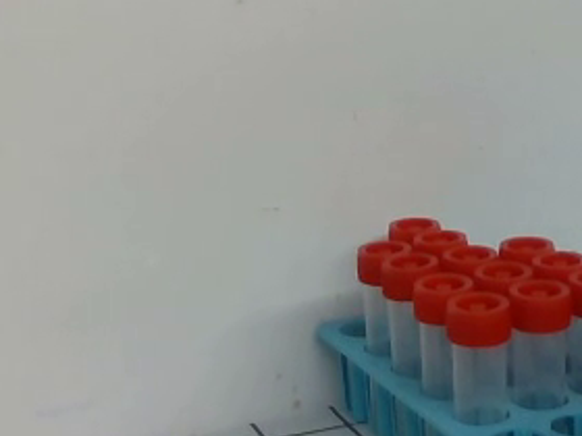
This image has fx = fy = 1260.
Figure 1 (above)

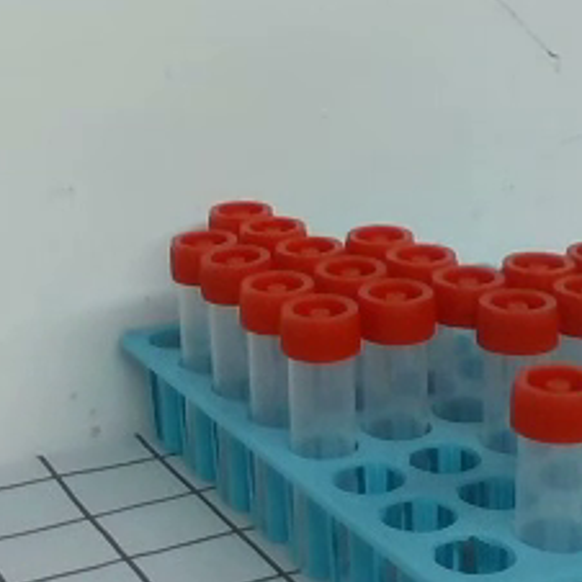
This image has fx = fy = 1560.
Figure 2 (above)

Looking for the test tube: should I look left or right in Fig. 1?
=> right
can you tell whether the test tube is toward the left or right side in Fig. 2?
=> right
